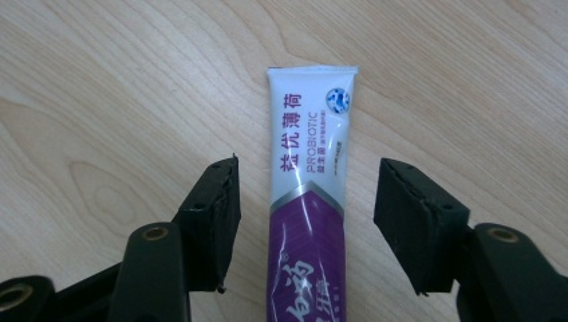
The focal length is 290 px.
toothpaste tube visible: yes
